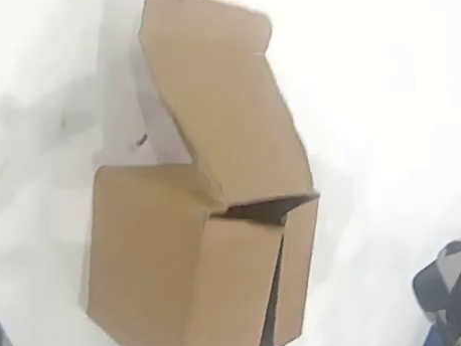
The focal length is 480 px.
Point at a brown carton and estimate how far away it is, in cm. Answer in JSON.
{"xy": [200, 249], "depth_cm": 19.0}
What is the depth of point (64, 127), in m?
0.22
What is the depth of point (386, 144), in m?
0.42
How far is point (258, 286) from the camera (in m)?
0.21
